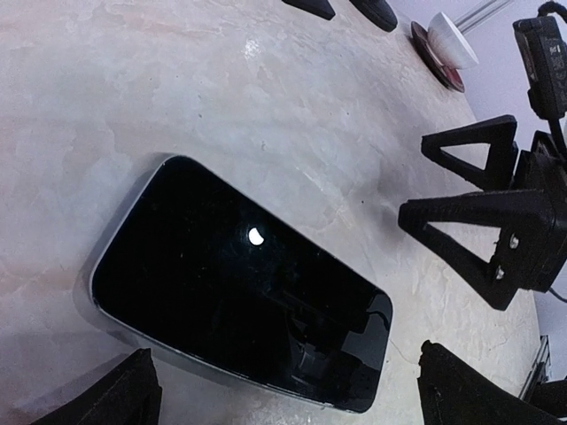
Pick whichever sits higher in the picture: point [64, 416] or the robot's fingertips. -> the robot's fingertips
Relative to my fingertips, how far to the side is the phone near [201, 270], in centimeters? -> left: 3.2 cm
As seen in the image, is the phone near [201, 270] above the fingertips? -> yes
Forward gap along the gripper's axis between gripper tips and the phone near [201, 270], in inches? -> roughly 1.2 in
